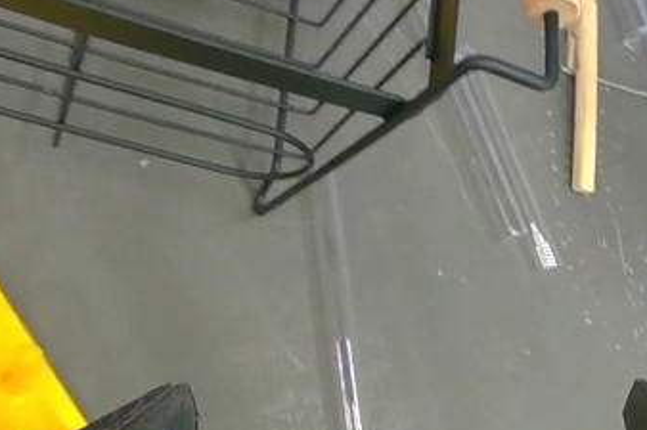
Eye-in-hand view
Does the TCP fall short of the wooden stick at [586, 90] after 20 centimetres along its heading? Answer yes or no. yes
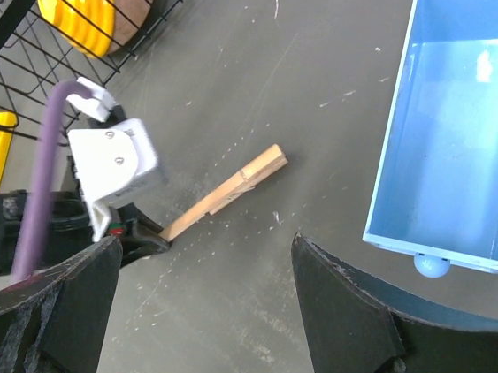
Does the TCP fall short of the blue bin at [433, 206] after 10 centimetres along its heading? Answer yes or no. no
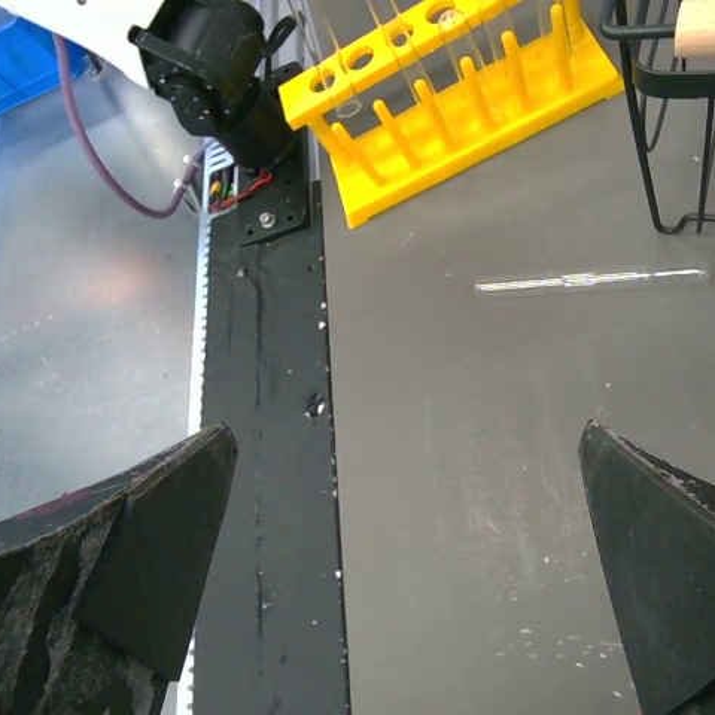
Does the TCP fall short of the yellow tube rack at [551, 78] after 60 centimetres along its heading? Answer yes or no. no
